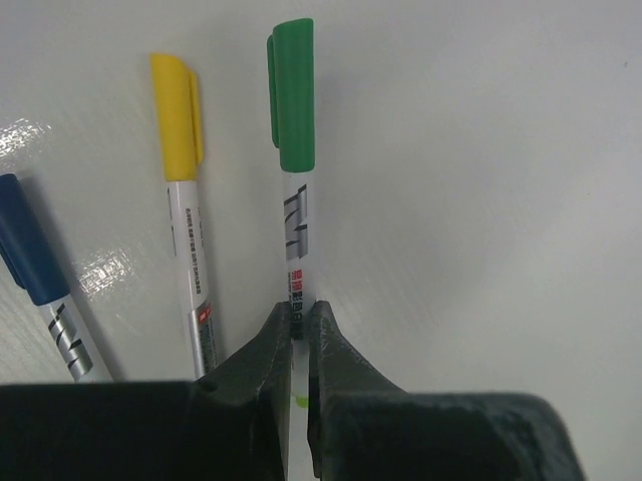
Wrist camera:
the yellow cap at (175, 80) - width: 0.014m
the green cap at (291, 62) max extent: 0.040m
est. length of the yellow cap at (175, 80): 0.041m
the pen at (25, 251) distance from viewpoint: 0.122m
